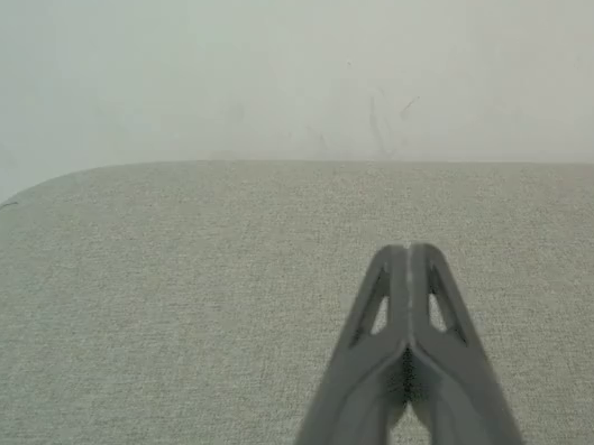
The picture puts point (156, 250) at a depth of 36 centimetres.
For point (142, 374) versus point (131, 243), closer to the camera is point (142, 374).
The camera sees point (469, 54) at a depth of 53 centimetres.
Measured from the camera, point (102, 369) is 28 centimetres away.
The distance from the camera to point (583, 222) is 33 centimetres.
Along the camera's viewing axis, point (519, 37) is 51 centimetres out.
